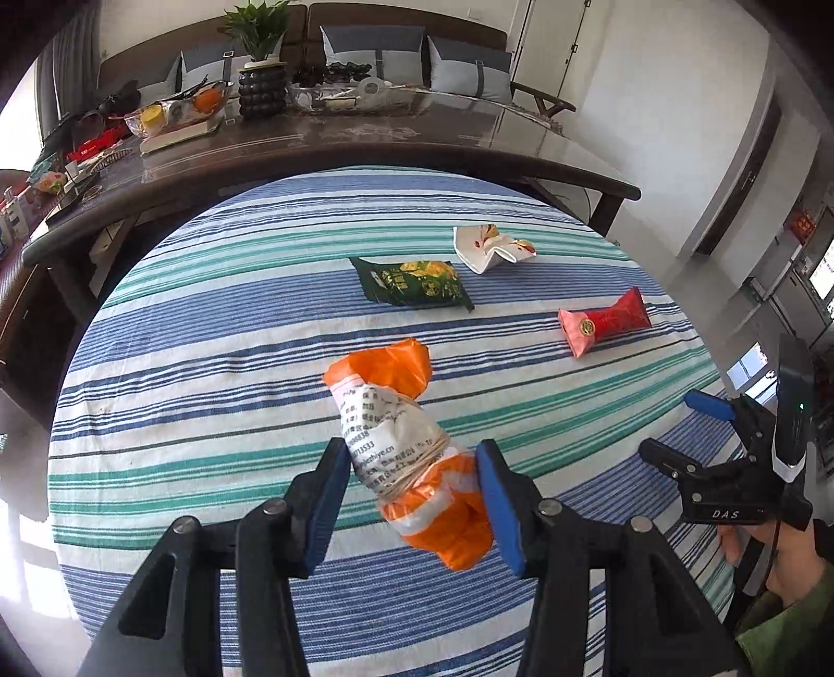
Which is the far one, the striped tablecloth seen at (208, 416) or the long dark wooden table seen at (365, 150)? the long dark wooden table
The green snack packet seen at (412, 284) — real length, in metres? 0.076 metres
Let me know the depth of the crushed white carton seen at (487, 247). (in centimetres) 26.4 centimetres
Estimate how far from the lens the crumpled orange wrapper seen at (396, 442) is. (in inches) 4.3 inches
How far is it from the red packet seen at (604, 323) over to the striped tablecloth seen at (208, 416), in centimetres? 28.3 centimetres
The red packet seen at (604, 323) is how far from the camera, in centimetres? 21.8 centimetres
